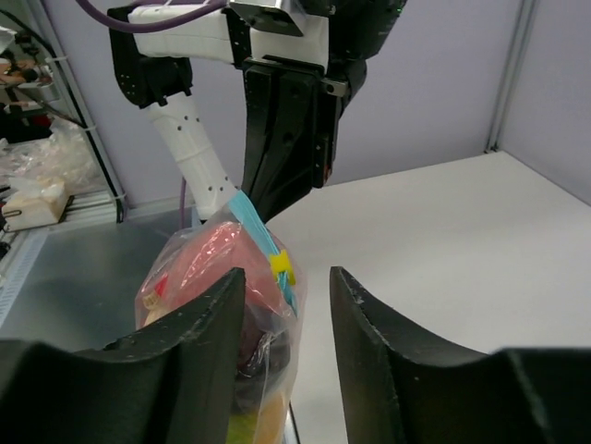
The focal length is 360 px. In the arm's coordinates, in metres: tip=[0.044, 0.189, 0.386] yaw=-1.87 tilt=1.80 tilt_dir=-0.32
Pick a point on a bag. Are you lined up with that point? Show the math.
Bag: pixel (196, 258)
Spot straight below the gripper: below the picture
Offset right in the picture ≈ -0.056 m
Offset up in the picture ≈ 0.051 m
Picture right, in the arm's axes = (cos(yaw), sin(yaw)) = (cos(-1.87), sin(-1.87)) = (-0.295, -0.956)
Picture up, in the arm's axes = (-sin(yaw), cos(yaw)) = (0.956, -0.295)
Move = offset right * picture right + offset up * picture up = -0.056 * (-0.295, -0.956) + 0.051 * (0.956, -0.295) = (0.065, 0.038) m
New position = tip + move = (0.044, 0.189) + (0.065, 0.038) = (0.109, 0.227) m
Length of the move = sqrt(0.065^2 + 0.038^2) = 0.075 m
Lined up (within 0.02 m)? 0.075 >= 0.02, so no
